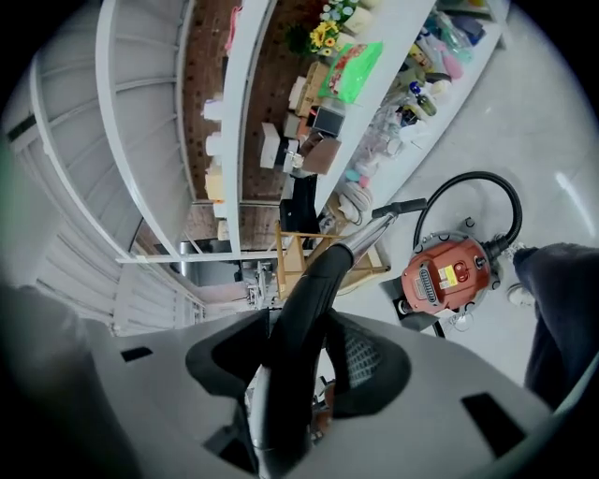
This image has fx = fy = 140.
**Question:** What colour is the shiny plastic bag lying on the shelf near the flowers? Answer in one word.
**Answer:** Green

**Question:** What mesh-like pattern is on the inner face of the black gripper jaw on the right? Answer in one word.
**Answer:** Grid

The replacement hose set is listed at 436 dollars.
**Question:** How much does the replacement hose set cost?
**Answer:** 436 dollars

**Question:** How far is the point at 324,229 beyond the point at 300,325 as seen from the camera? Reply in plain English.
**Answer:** The distance from the camera to the point at 324,229 exceeds that to the point at 300,325 by 93.6 centimeters.

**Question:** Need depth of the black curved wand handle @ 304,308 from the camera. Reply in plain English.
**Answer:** The picture puts the black curved wand handle @ 304,308 at a depth of 9.9 centimeters.

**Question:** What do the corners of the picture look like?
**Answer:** Dark, from the fisheye lens

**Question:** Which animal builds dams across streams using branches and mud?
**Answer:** Beavers build dams across streams using branches and mud.

